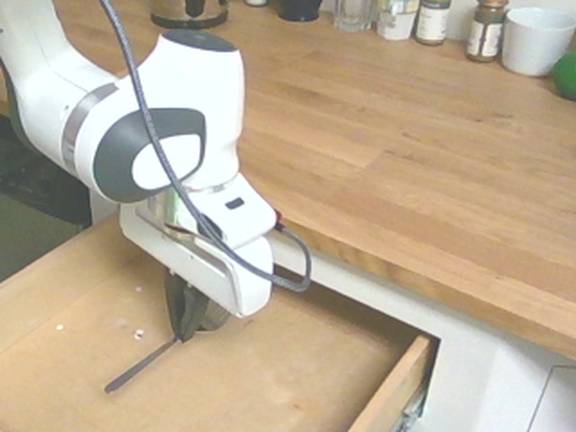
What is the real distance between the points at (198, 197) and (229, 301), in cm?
11.0
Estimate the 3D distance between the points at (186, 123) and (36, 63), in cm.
14.5
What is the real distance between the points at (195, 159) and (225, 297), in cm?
15.9
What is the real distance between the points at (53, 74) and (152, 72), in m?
0.10
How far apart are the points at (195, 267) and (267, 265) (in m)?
0.08
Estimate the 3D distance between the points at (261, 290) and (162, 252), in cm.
12.6
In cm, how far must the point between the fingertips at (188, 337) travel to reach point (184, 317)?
3.9
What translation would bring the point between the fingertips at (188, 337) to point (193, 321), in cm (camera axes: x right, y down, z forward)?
0.6, -2.4, -3.1
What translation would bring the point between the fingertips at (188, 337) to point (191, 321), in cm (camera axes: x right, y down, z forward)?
0.4, -2.5, -3.4
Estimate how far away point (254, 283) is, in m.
0.66
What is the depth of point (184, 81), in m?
0.59
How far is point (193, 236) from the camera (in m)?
0.70
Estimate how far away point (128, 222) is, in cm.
78.0
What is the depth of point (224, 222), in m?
0.64
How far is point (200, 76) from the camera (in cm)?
59.8
